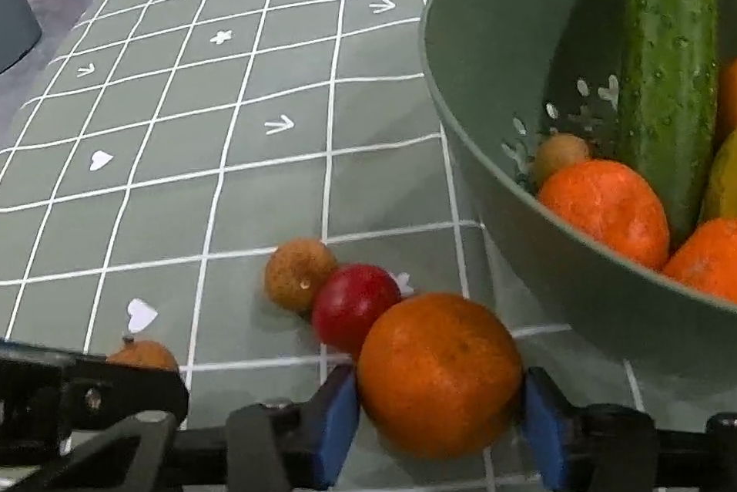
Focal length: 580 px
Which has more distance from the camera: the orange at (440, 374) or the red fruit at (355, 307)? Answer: It's the red fruit.
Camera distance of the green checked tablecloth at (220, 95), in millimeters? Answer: Its depth is about 275 millimeters.
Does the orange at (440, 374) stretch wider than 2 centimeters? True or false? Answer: True
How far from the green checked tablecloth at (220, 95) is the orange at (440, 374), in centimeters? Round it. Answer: Approximately 21 centimeters.
